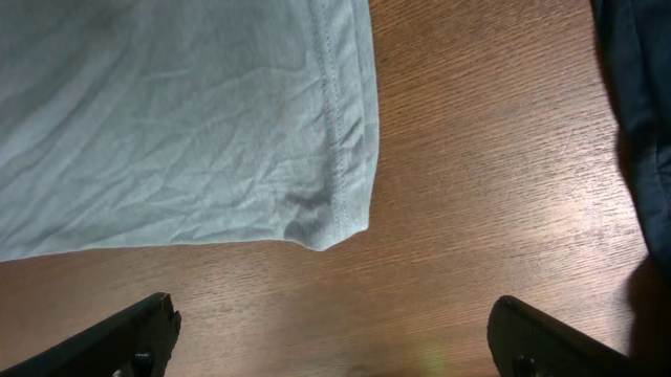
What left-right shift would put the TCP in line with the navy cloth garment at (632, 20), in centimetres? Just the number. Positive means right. 13.2
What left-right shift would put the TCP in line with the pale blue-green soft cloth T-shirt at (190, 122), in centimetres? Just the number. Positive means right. -9.0
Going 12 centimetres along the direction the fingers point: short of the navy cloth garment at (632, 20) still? no
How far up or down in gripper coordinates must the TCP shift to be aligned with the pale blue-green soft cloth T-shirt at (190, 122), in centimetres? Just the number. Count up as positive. 2.0
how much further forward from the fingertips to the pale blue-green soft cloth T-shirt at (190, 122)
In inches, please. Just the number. 5.5
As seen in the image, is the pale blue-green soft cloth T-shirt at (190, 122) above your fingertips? yes
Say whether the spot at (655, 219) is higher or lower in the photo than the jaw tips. higher
